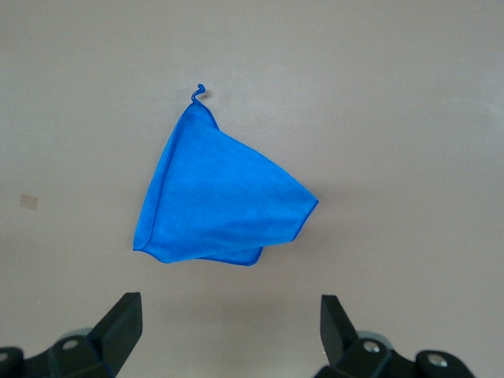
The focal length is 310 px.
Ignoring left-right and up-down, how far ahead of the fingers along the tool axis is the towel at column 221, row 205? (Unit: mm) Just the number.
388
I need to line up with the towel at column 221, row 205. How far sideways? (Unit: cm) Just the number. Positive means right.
-4.4
